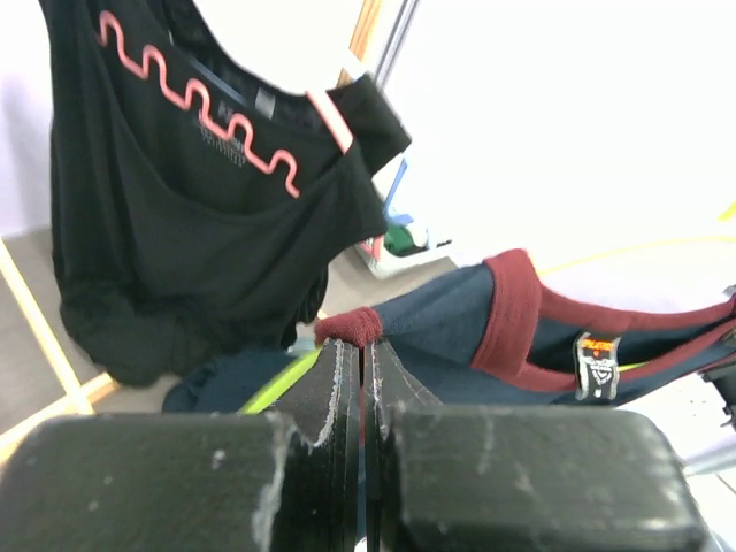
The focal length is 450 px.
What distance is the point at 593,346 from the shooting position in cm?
26.6

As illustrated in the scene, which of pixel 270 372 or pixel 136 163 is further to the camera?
pixel 270 372

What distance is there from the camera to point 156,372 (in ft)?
2.000

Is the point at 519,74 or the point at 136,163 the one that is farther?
the point at 519,74

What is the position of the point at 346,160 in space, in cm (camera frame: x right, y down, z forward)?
(-1.7, -9.1, 34.8)

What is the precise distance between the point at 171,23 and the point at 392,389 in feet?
1.498

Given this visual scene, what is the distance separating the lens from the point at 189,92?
38.6 cm

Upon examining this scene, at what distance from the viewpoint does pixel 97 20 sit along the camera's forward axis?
37.9 cm

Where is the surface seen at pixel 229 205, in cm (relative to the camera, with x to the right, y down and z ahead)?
(-13.9, -7.3, 45.0)

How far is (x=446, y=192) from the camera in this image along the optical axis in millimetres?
1002

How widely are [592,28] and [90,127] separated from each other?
2.384ft

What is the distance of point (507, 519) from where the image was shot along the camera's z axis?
0.096 ft

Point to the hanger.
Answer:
(282, 374)

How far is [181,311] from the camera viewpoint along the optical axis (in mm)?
631

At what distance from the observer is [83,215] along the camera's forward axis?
0.549m

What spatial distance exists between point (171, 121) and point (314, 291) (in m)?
0.238

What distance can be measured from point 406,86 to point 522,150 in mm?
305

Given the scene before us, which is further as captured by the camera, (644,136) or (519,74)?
(519,74)
